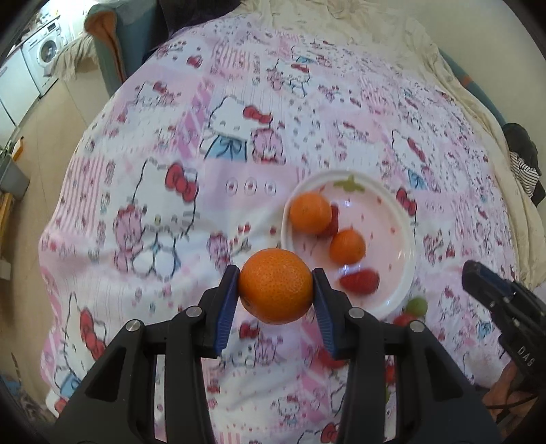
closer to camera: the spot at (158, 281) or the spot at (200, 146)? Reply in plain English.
The spot at (158, 281) is nearer.
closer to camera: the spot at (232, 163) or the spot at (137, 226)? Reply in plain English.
The spot at (137, 226) is nearer.
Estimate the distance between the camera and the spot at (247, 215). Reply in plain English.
The depth is 236mm.
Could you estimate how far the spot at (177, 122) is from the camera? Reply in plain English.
Roughly 229mm from the viewpoint.
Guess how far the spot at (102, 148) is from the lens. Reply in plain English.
Somewhere near 190mm.
